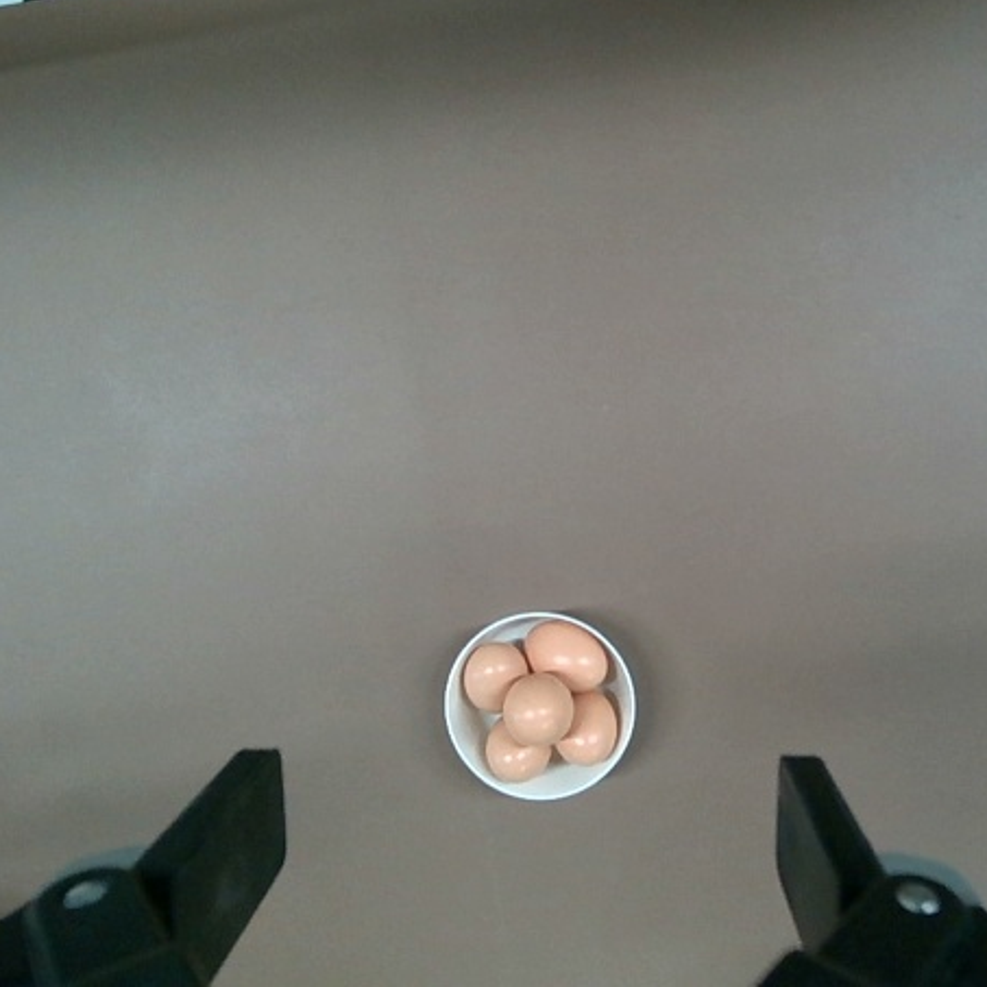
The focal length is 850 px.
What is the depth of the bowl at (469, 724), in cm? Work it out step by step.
True size ≈ 12.1 cm
Edges: (445, 707), (635, 707)
Size in the image = 635 - 445 = 190 px
Distance = focal length · true size / size in the image = 850 · 12.1 / 190 = 54.1 cm
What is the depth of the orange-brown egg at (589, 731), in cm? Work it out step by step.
True size ≈ 4.3 cm
Edges: (579, 763), (603, 695)
Size in the image = √((603 - 579)² + (763 - 695)²) = 72 px
Distance = focal length · true size / size in the image = 850 · 4.3 / 72 = 50.8 cm
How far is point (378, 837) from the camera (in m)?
0.58
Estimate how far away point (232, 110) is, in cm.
56.3
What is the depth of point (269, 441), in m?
0.57
